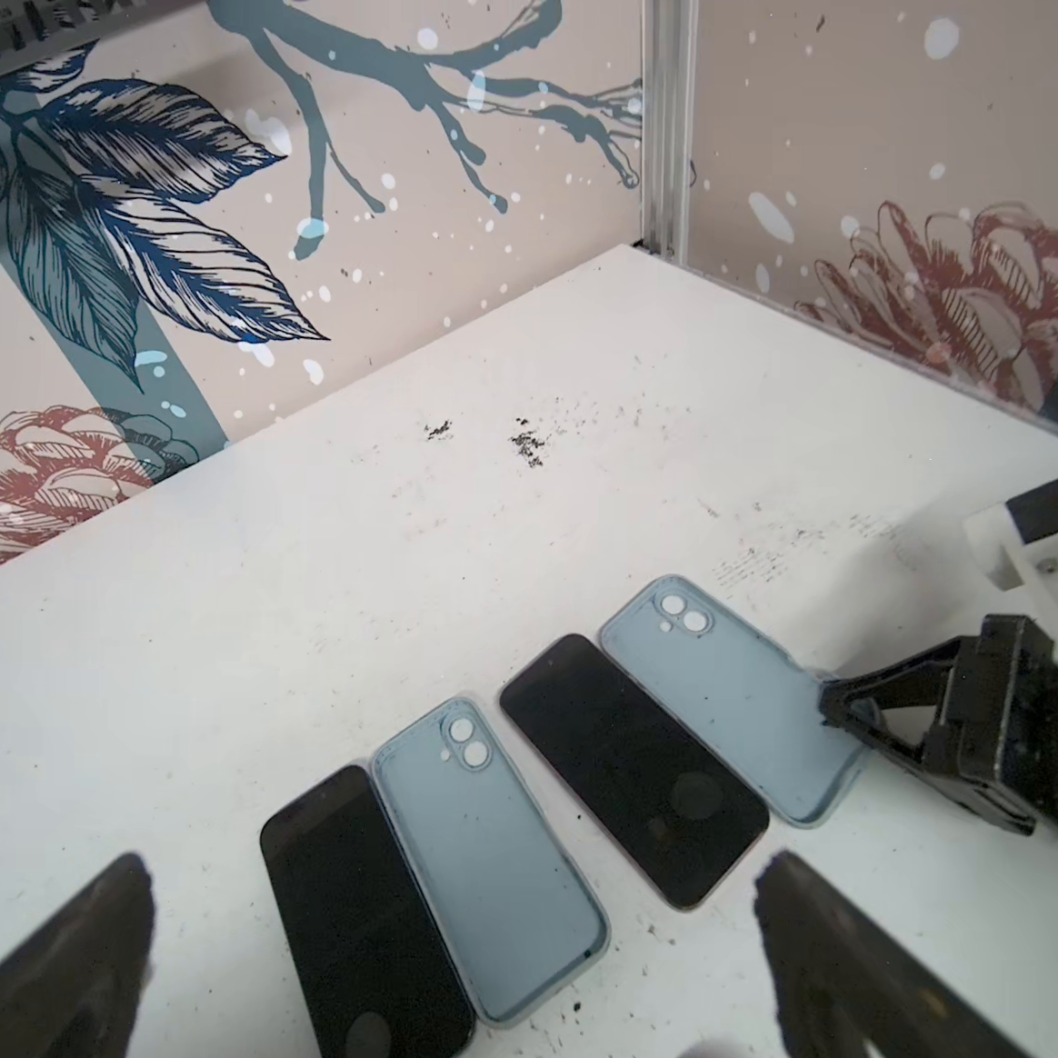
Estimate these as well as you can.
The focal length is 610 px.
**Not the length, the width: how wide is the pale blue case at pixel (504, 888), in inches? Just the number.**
2.9

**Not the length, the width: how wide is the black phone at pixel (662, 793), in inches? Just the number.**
2.8

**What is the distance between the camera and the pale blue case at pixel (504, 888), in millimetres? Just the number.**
323

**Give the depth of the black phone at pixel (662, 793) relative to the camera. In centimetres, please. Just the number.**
33.5

